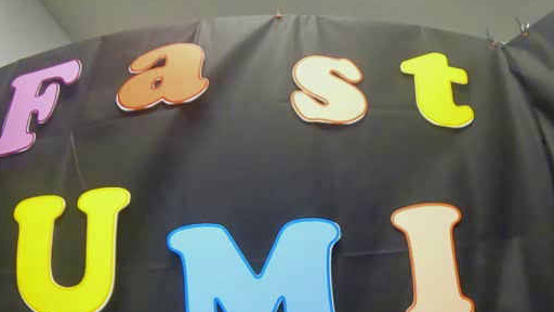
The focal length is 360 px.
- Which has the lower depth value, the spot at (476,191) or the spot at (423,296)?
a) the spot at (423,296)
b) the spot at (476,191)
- a) the spot at (423,296)
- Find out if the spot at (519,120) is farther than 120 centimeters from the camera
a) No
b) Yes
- a) No
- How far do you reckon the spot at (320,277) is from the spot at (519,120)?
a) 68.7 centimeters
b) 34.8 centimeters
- a) 68.7 centimeters
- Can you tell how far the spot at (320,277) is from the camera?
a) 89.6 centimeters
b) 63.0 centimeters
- b) 63.0 centimeters
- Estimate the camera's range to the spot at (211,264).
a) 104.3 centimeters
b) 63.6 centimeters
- b) 63.6 centimeters
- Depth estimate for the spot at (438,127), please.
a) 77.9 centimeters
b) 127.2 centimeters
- a) 77.9 centimeters
